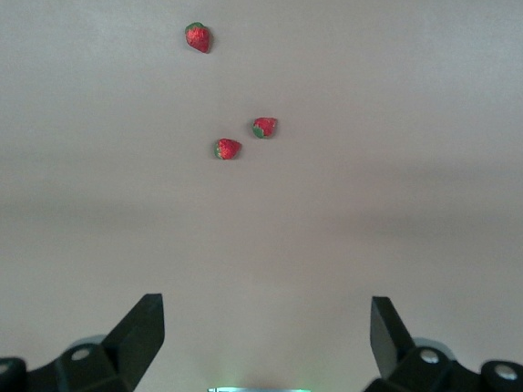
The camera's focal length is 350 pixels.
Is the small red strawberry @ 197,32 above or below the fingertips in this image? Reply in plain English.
The small red strawberry @ 197,32 appears above the fingertips in the image.
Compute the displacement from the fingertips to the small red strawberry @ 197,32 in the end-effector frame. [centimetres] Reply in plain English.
The gripper-frame move from the fingertips to the small red strawberry @ 197,32 is 11.8 cm left, 21.6 cm up and 34.3 cm forward.
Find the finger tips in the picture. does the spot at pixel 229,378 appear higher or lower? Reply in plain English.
In the picture, the spot at pixel 229,378 appears lower than the finger tips.
